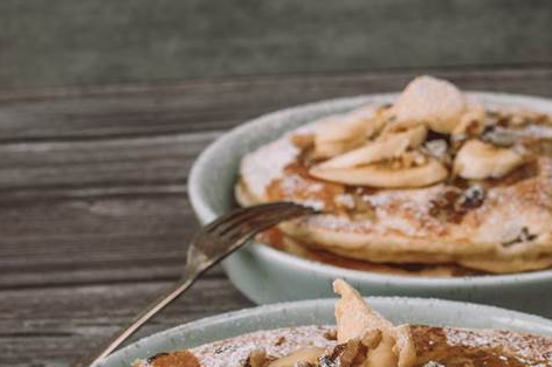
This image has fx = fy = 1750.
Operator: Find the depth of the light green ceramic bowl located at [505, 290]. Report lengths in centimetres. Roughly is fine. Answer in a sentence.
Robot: The estimated depth of the light green ceramic bowl located at [505, 290] from the camera is 63 cm.
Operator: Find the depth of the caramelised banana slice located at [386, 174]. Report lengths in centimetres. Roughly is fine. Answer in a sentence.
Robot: The z-distance from the camera to the caramelised banana slice located at [386, 174] is 68 cm.
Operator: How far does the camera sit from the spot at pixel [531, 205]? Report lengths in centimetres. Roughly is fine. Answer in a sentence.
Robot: The camera depth at the spot at pixel [531, 205] is 67 cm.
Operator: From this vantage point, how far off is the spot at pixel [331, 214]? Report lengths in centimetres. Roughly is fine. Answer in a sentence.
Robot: The estimated depth of the spot at pixel [331, 214] from the camera is 67 cm.
